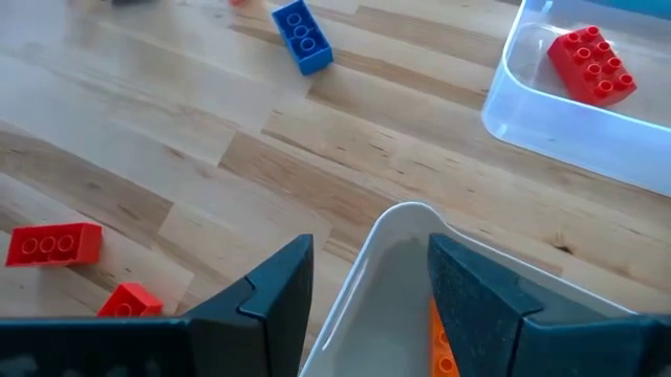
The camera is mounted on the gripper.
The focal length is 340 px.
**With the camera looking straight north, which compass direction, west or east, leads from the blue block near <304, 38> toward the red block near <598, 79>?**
East.

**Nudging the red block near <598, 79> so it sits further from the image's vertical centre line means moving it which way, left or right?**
Right.

